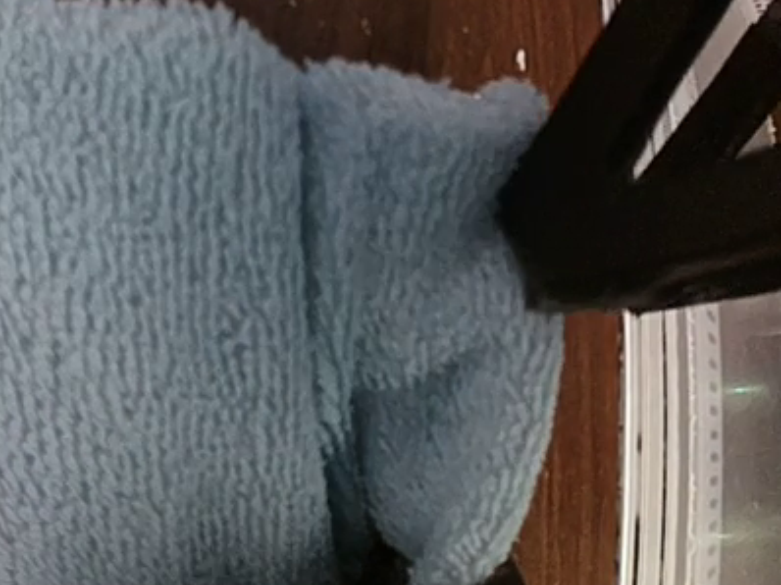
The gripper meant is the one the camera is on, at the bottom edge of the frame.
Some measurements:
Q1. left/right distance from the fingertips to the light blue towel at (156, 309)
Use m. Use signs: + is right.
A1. -0.028

